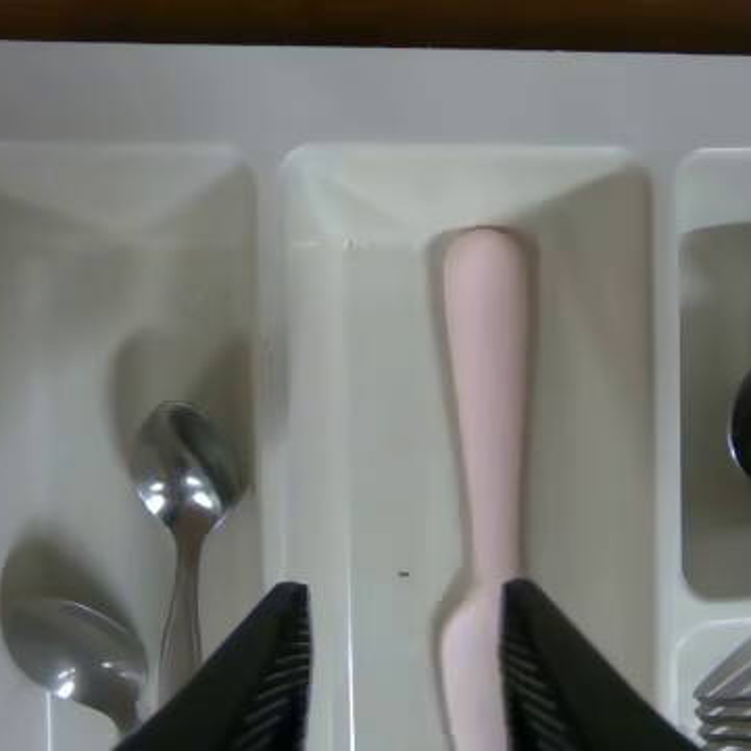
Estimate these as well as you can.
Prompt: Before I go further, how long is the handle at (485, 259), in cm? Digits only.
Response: 9.7

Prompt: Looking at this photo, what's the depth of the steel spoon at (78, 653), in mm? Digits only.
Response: 164

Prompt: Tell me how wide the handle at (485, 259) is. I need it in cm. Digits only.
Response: 1.8

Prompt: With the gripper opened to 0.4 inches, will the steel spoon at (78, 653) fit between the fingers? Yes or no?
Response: No

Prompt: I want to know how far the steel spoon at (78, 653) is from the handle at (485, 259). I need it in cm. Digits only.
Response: 14.3

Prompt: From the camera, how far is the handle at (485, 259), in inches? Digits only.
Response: 7.2

